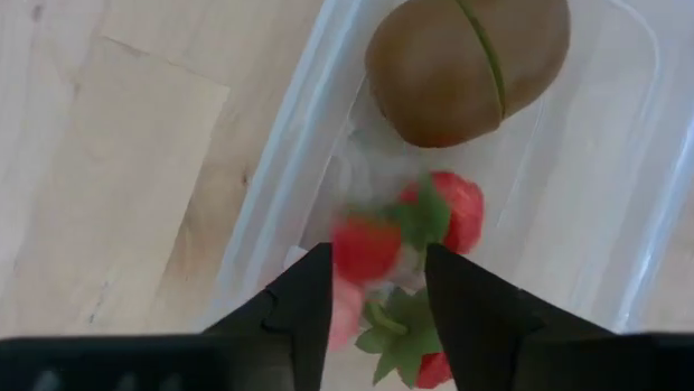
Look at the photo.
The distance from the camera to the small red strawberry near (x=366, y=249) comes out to 119mm.
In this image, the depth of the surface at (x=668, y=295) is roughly 177mm.
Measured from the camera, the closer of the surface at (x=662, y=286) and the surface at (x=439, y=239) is the surface at (x=439, y=239).
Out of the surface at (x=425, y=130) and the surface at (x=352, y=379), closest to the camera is the surface at (x=425, y=130).
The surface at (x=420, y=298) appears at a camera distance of 134mm.
